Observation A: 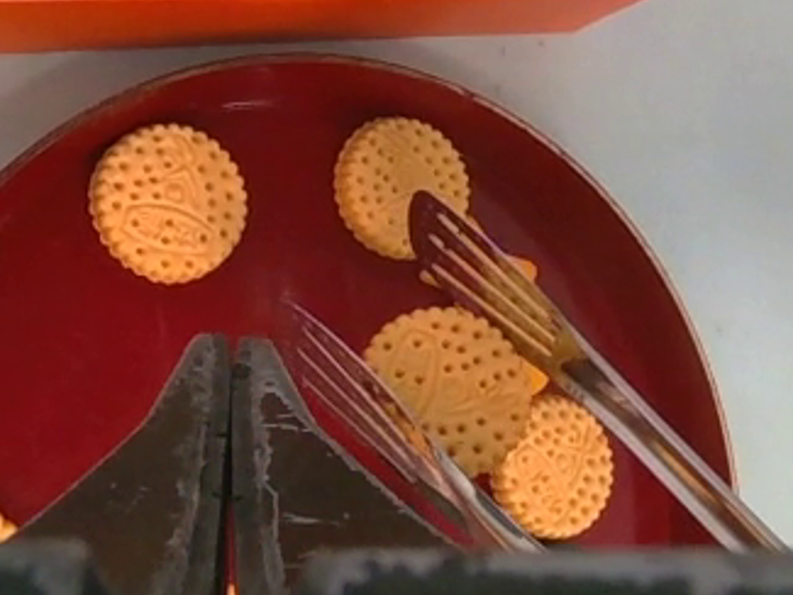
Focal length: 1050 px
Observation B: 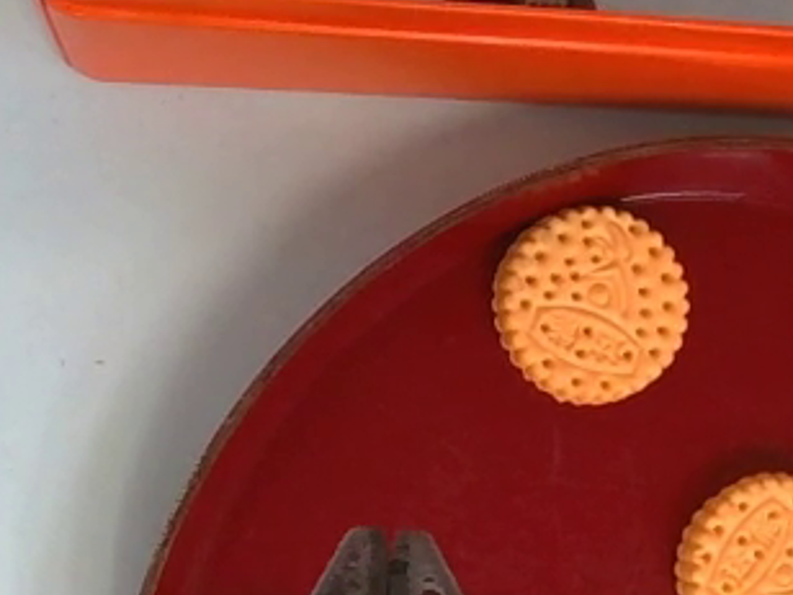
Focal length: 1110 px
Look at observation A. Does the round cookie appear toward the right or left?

Left

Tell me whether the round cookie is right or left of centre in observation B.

Right

